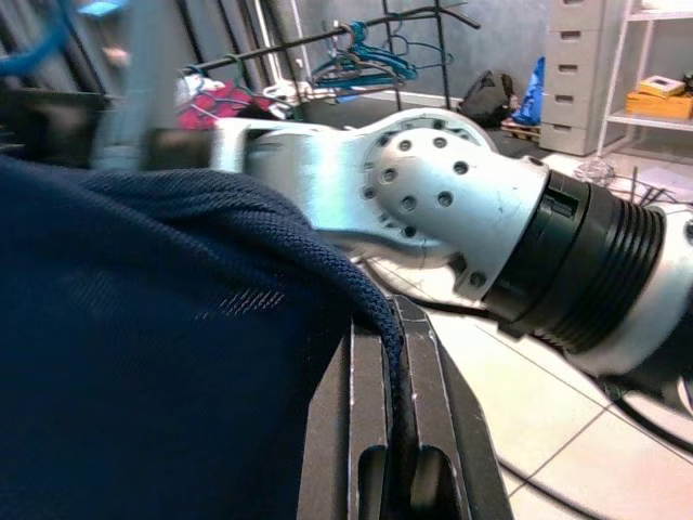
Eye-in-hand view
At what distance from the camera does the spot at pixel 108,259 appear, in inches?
Around 3.8 in.

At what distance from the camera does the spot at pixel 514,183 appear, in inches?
Around 6.3 in.

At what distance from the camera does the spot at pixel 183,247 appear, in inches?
Around 3.8 in.

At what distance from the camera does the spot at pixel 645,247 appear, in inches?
Around 6.0 in.

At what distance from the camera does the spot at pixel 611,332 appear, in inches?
Around 6.2 in.

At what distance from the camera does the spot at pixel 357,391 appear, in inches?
Around 2.8 in.

